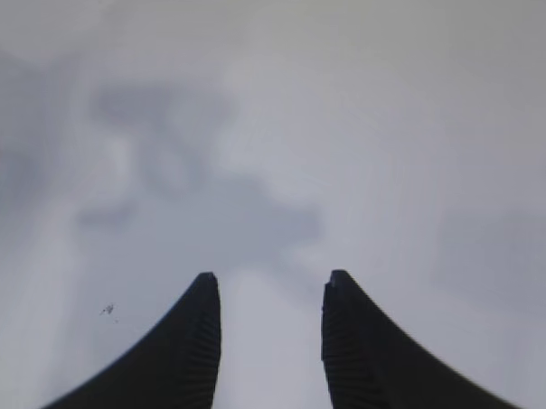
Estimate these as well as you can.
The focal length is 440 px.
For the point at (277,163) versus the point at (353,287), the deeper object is the point at (277,163).
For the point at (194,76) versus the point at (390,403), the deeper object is the point at (194,76).
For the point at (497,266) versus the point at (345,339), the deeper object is the point at (497,266).
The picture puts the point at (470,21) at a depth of 352 mm.
